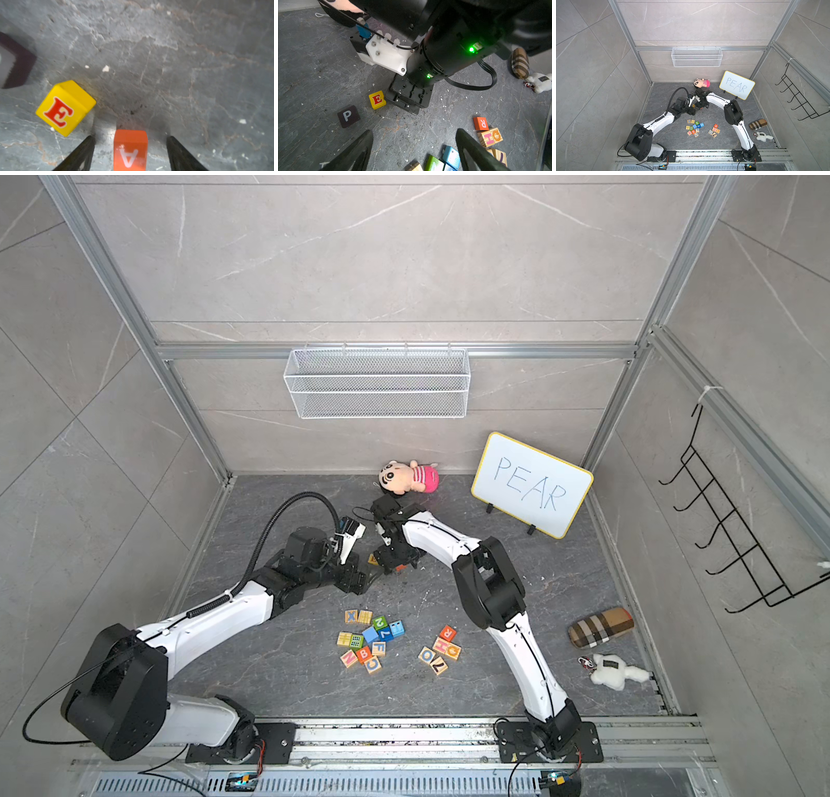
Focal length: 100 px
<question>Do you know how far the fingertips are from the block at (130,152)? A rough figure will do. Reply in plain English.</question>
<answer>The block at (130,152) sits 2 cm from the gripper's fingertips.</answer>
